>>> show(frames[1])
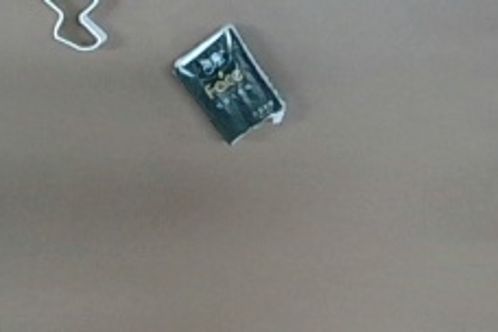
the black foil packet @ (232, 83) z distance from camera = 63 cm
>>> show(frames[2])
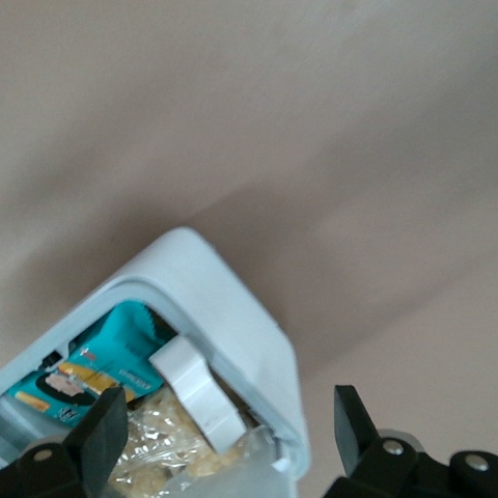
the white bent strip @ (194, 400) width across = 2 cm
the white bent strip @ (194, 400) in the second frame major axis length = 6 cm
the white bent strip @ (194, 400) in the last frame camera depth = 18 cm
